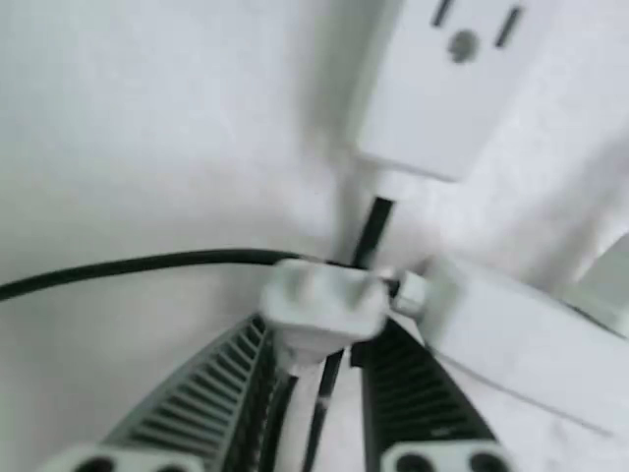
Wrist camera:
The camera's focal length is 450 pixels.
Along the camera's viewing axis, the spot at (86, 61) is 11 cm out.
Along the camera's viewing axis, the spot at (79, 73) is 11 cm out.
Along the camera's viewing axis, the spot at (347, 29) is 11 cm out.
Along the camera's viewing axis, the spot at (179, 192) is 12 cm out.
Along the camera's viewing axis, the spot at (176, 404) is 9 cm out.
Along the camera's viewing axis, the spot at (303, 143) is 12 cm out.
